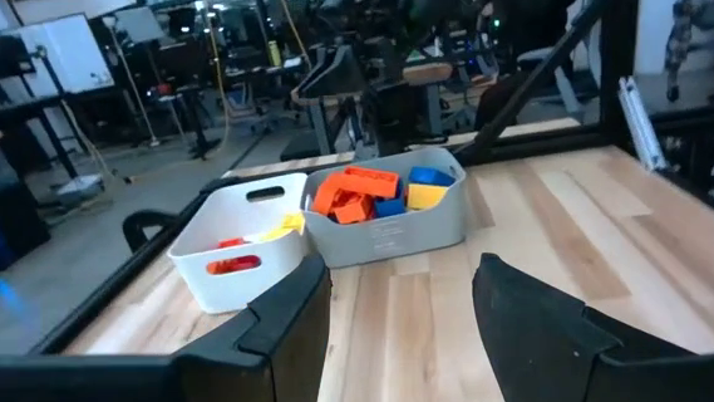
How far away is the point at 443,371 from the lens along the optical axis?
31.7cm

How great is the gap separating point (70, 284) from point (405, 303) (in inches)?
121.08

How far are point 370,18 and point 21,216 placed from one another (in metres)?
4.050

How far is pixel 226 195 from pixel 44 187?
198.95 inches

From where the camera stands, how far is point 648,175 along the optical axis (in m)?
0.552

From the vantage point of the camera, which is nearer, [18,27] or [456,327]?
[456,327]

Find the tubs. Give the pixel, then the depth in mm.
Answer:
[334,221], 473 mm

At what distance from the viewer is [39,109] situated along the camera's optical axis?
4098mm

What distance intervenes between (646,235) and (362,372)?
33.6 centimetres

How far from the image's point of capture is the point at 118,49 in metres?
4.233

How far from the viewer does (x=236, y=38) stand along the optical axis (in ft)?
14.242

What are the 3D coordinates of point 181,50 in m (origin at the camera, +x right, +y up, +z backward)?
(-1.868, 1.596, -4.338)

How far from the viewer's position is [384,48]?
48.5 cm

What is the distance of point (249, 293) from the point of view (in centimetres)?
43.7

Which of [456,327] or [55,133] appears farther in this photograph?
[55,133]

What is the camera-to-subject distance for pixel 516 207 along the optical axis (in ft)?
1.765

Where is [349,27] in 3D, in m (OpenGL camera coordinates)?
(-0.009, 0.223, -0.522)

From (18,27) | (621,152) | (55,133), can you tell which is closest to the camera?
(621,152)
